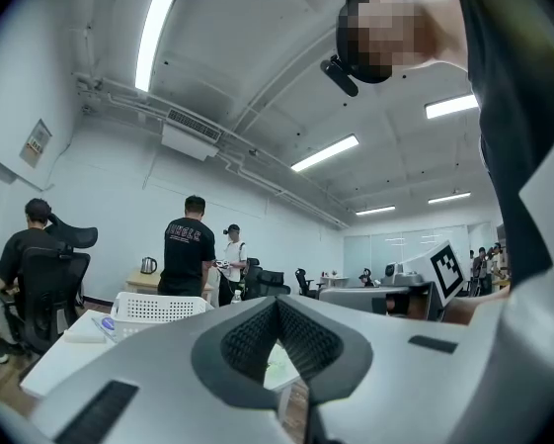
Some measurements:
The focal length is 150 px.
Input: In three-dimensional space, how far apart are the basket located at (157, 309) and the point at (357, 277)? Answer in a sentence.
Output: The basket located at (157, 309) and the point at (357, 277) sit about 5.87m from each other.
Input: How far is the basket located at (157, 309) from me, looking through this camera? Answer in a sentence.
Output: The distance between the lens and the basket located at (157, 309) is 0.47m.
Input: the depth at the point at (283, 108)? Answer in a sentence.
Output: The depth at the point at (283, 108) is 2.23m.
